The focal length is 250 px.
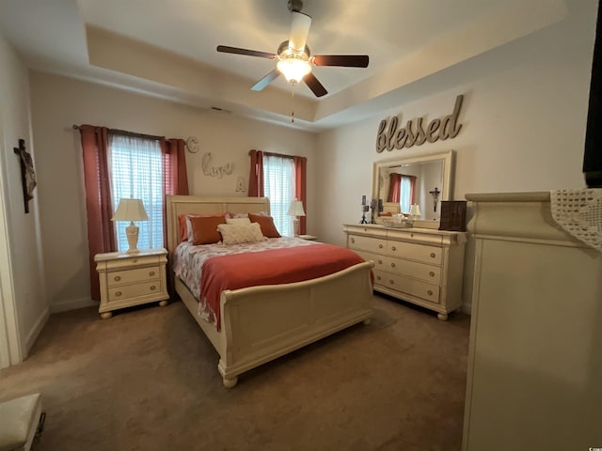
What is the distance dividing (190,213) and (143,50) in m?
1.91

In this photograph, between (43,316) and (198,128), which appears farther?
(198,128)

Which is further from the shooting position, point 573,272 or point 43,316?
point 43,316

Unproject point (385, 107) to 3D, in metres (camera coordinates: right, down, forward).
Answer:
(1.19, -1.67, 3.52)

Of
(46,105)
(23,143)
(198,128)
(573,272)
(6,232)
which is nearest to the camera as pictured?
(573,272)

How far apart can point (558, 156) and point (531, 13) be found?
3.97 ft

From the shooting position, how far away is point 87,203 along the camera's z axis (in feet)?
9.29

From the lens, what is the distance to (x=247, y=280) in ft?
5.98

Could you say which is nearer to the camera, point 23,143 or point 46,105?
point 23,143

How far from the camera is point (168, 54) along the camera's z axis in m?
2.82

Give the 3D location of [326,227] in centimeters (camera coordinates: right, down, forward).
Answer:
(51, 5, 489)

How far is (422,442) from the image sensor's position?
1.36m

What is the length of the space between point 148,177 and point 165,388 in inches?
100

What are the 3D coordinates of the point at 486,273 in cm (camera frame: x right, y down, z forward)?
(64, 17, 86)

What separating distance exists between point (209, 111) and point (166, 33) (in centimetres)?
124

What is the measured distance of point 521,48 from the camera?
220 cm

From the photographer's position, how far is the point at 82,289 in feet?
9.69

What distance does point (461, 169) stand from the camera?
2938mm

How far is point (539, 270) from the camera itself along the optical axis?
2.50 ft

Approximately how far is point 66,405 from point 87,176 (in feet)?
7.56

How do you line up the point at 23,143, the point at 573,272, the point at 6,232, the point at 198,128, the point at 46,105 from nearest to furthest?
the point at 573,272 < the point at 6,232 < the point at 23,143 < the point at 46,105 < the point at 198,128

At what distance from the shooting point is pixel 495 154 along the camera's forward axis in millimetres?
2662

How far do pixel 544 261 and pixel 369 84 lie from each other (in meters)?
3.13
